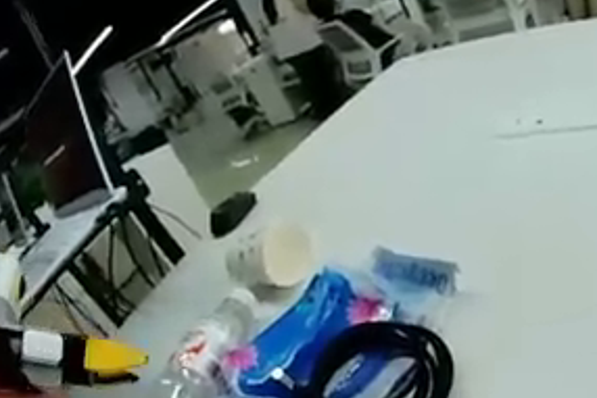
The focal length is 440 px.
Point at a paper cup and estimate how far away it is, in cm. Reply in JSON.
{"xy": [274, 255], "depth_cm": 45.2}
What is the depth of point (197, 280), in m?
0.593
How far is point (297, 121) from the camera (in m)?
4.089
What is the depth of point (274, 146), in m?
3.772
